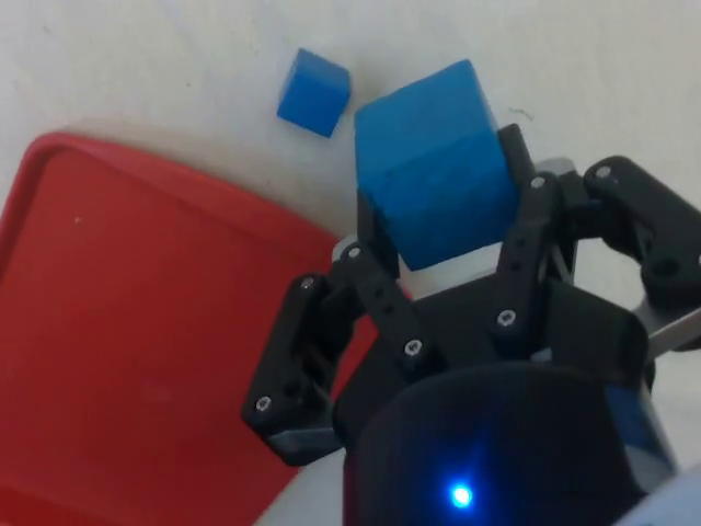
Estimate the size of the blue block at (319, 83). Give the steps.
True size ~ 3.7 cm
Opposite edges: (301, 125), (330, 61)
Apparent size = sqrt((330 - 301)**2 + (125 - 61)**2) = 70 px
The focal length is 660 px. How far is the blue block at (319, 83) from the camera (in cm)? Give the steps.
Depth = focal length * true size / apparent size = 660 * 3.7 / 70 = 34.9 cm
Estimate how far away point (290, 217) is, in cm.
36.7
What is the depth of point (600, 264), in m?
0.428
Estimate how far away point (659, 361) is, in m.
0.480
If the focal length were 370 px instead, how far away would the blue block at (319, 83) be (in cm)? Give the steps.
Depth = focal length * true size / apparent size = 370 * 3.7 / 70 = 19.6 cm
